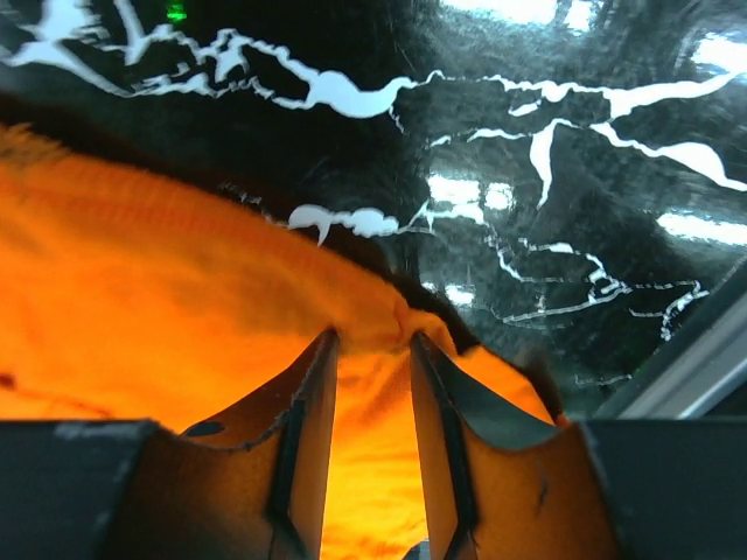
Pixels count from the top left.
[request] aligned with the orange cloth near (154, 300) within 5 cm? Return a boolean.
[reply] false
